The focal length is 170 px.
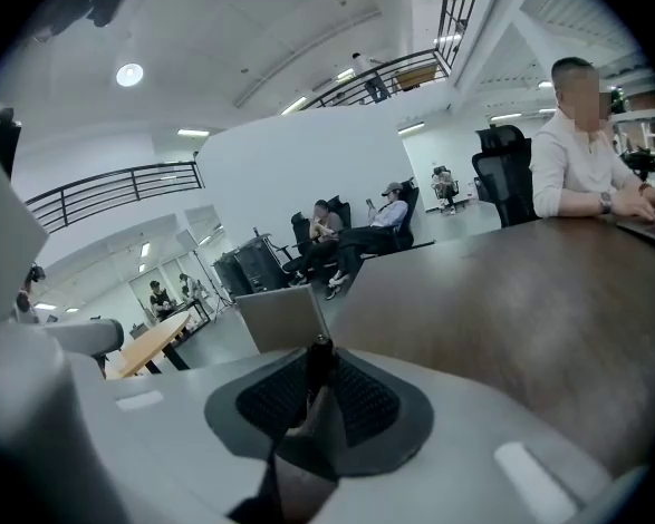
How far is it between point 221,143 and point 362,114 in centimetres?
294.4

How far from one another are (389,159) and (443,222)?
6.994 feet

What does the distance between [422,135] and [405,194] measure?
11.581ft

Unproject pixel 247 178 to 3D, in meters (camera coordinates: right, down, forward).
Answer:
(-1.534, -1.595, 2.888)

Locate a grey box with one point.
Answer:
[277,316]

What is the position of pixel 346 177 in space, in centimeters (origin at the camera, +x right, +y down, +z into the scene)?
(26.8, -119.8, 225.7)

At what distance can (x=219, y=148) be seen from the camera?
114.51 inches

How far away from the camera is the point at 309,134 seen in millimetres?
2202

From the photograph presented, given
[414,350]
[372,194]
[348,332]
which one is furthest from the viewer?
[372,194]

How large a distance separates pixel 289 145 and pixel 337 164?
893 mm

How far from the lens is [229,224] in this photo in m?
3.481

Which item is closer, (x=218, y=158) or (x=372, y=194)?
(x=372, y=194)

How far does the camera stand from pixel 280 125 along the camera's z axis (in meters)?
2.294

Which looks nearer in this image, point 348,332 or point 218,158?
point 348,332

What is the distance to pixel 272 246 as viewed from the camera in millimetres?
2904

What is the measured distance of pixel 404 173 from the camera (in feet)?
6.438

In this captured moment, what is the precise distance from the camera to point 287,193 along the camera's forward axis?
2686mm

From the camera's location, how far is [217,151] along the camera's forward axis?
2.950 meters
